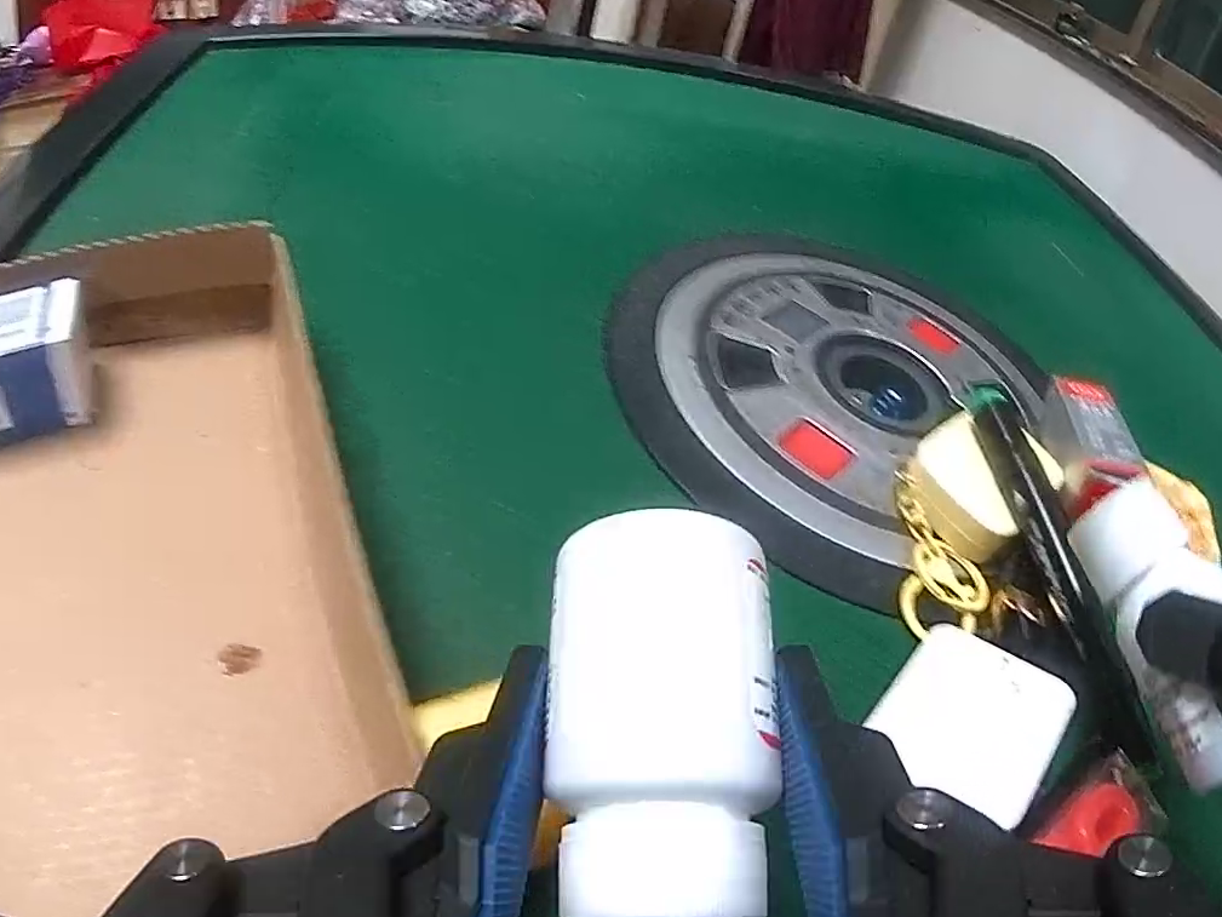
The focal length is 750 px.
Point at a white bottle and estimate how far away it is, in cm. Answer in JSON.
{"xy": [658, 674], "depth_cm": 9.2}
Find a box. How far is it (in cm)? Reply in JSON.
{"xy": [97, 624], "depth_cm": 14.5}
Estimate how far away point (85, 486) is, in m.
0.168
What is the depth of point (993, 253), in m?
0.450
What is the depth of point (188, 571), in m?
0.165
